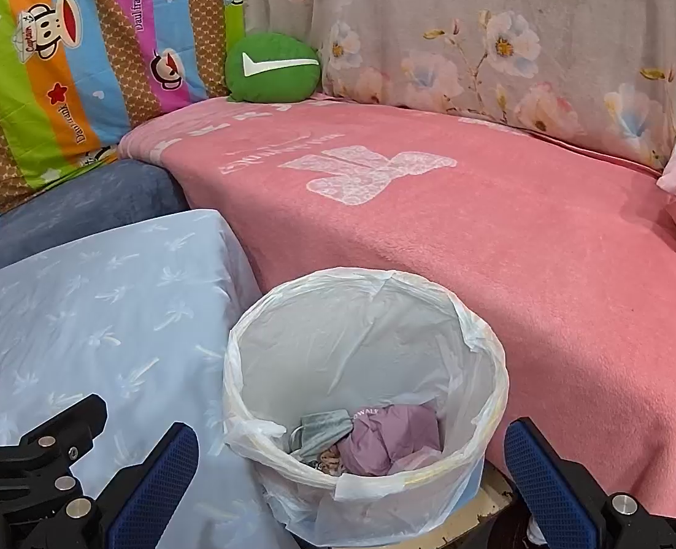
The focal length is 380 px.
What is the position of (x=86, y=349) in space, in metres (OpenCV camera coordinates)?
(-0.282, 0.074, 0.350)

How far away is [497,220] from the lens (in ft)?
1.52

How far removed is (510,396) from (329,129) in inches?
28.04

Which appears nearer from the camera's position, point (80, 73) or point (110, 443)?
point (110, 443)

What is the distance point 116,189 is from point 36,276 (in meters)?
0.40

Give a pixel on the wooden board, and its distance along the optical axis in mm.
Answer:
[412, 548], 373 mm

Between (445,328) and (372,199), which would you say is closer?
(445,328)

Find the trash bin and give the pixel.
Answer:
(486, 395)

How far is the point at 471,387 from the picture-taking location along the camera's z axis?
33.9 cm

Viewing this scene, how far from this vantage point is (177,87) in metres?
1.13

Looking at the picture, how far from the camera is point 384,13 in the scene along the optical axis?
931 mm

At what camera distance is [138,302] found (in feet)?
1.37

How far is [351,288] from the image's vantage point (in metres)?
0.41

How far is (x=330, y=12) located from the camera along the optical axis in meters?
1.06

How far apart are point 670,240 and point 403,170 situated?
0.46 meters

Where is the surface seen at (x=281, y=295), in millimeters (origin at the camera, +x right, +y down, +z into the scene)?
(-58, 21, 389)

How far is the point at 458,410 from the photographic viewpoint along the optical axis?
1.162 feet

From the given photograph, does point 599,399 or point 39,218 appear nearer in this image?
point 599,399

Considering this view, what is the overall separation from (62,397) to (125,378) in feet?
0.26
